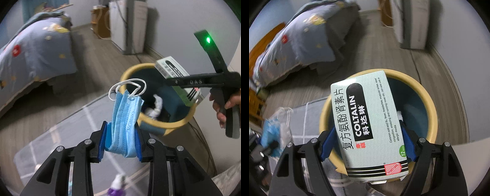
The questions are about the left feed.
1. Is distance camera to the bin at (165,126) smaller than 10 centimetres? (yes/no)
No
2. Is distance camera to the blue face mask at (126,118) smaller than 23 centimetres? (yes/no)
Yes
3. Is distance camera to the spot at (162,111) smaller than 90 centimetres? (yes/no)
Yes
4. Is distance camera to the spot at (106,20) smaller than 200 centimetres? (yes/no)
Yes
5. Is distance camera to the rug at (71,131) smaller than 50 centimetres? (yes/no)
Yes
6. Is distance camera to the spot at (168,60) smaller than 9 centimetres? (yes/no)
No
